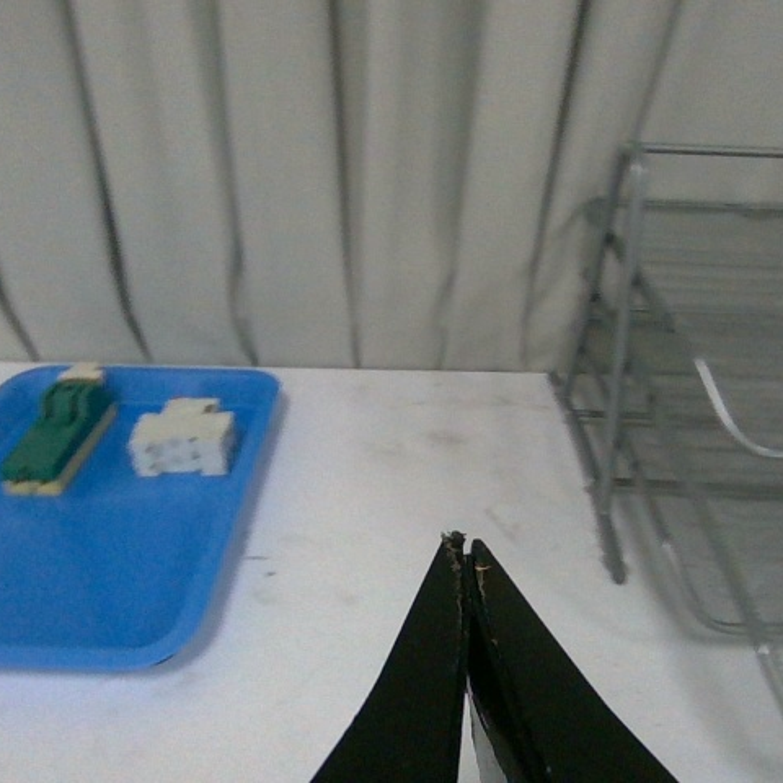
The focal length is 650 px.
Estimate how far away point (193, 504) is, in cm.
52.1
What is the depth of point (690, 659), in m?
0.406
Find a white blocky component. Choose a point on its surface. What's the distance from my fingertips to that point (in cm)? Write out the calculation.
Where the fingertips would meet: at (451, 538), depth ~ 10.2 cm
White blocky component: at (186, 439), depth ~ 53.9 cm
Ahead = object depth - fingertip depth = 53.9 - 10.2 = 43.7 cm
Right of the fingertips ~ -18.1 cm
Down from the fingertips ~ 1.1 cm
Distance = sqrt(ahead**2 + right**2 + down**2) = sqrt(43.7**2 + (-18.1)**2 + 1.1**2) = 47.3 cm
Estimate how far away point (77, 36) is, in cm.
51.1
